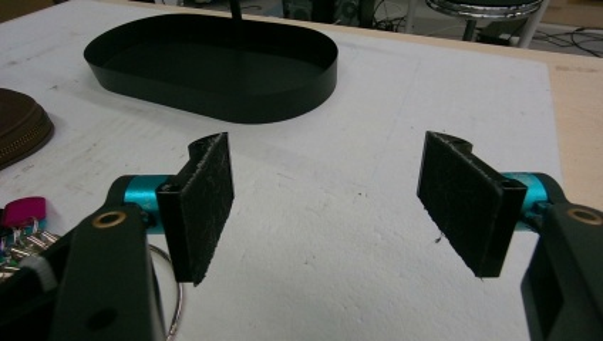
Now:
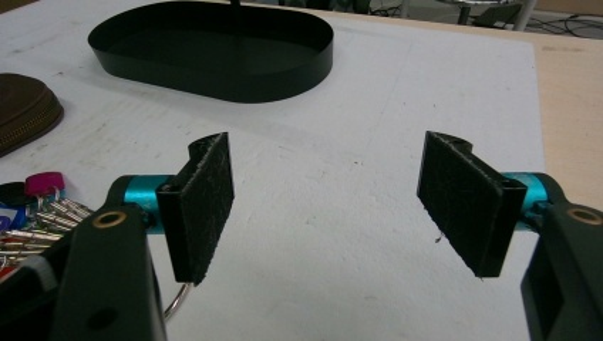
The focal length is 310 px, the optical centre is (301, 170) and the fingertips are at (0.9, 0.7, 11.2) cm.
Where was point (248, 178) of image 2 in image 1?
[243, 209]
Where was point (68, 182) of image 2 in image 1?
[52, 209]
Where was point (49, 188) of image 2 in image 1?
[27, 218]
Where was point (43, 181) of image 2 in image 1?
[24, 208]
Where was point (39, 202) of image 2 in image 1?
[15, 235]
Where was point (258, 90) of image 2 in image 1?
[257, 109]
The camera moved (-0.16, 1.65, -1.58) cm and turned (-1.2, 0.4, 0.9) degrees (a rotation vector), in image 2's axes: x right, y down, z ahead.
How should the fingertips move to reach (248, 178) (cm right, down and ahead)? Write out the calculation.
Match in image 1: (243, 209)
Lens distortion: small
Corrected for the turn = (243, 209) rotated by (1.2, -0.4, -0.9) degrees = (241, 203)
Disparity in y = 203 − 178 = 25 px
Pixels from centre = 203 − 170 = 33 px
Depth = (focal length × move down − pixels from centre × move ahead) / disparity = (310 × 1.65 − 33 × (-1.58)) / 25 = (511.5 − (-52.14)) / 25 = 563.64 / 25 = 22.5 cm
Right of the camera = (x − centre x) × depth / focal length = (248 − 301) × 22.5 / 310 = -3.8 cm
Down from the camera = (y − centre y) × depth / focal length = (178 − 170) × 22.5 / 310 = 0.6 cm
Offset = (right, down, depth) − fingertips = (-3.8, 0.6, 22.5) − (0.9, 0.7, 11.2) = (-4.7, -0.1, 11.3) cm
Would closing now pinch that exact spot? no
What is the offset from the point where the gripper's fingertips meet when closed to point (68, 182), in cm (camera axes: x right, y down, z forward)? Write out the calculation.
Match in image 1: (52, 209)
Lens distortion: small
Corrected for the turn = (52, 209) rotated by (1.2, -0.4, -0.9) degrees = (50, 207)
Disparity in y = 207 − 182 = 25 px
Pixels from centre = 207 − 170 = 37 px
Depth = (focal length × move down − pixels from centre × move ahead) / disparity = (310 × 1.65 − 37 × (-1.58)) / 25 = (511.5 − (-58.46)) / 25 = 569.96 / 25 = 22.8 cm
Right of the camera ≈ -17.3 cm
Down from the camera ≈ 0.9 cm
Offset = (right, down, depth) − fingertips = (-17.3, 0.9, 22.8) − (0.9, 0.7, 11.2) = (-18.2, 0.2, 11.6) cm
Would closing now pinch that exact spot? no
